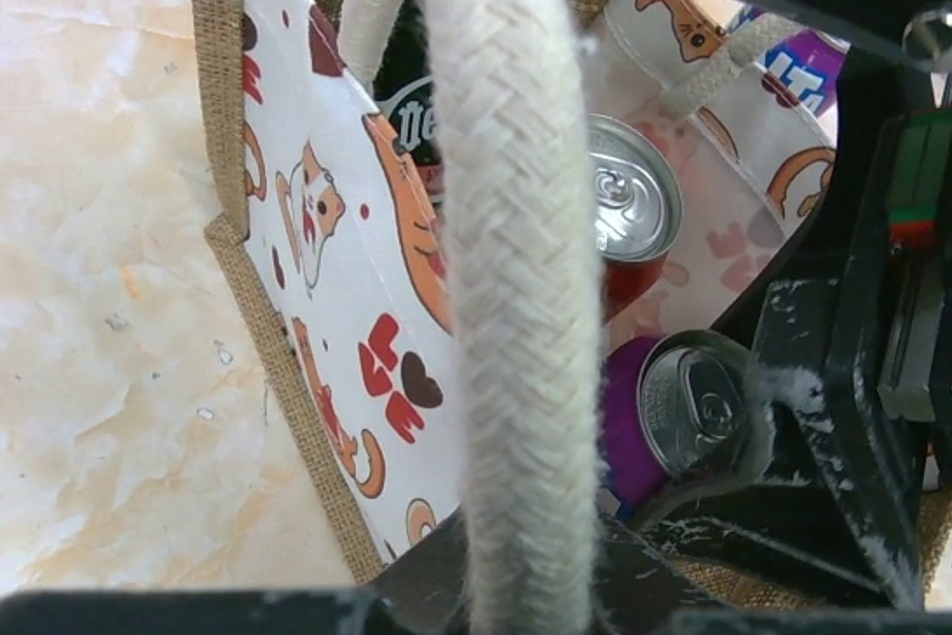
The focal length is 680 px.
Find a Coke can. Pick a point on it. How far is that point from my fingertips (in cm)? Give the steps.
Where the fingertips would meet: pixel (536, 476), depth ~ 14.9 cm
Coke can: pixel (637, 191), depth ~ 21.8 cm
Forward = object depth - fingertip depth = 21.8 - 14.9 = 6.9 cm
Right of the fingertips ~ 3.3 cm
Down from the fingertips ~ -8.2 cm
Straight-line distance = sqrt(forward**2 + right**2 + down**2) = sqrt(6.9**2 + 3.3**2 + (-8.2)**2) = 11.2 cm
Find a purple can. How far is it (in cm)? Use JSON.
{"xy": [808, 63], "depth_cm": 30.2}
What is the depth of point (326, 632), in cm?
3.4
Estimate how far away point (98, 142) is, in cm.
27.2
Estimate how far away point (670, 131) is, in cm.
24.0
